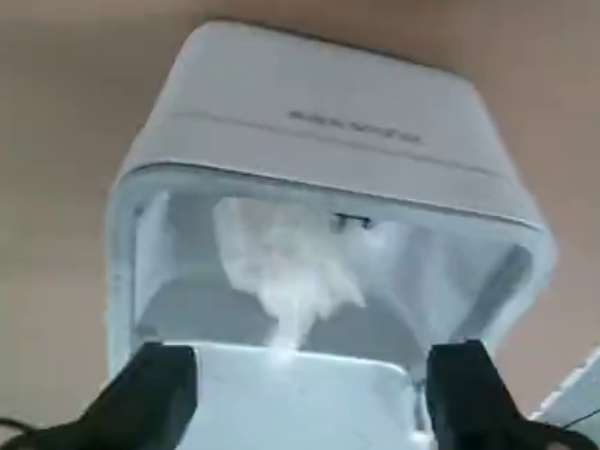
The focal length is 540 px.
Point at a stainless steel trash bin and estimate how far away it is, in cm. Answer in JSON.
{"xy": [320, 140], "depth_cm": 18.1}
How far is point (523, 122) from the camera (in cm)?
29.2
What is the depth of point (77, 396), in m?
0.448
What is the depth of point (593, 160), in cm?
31.1
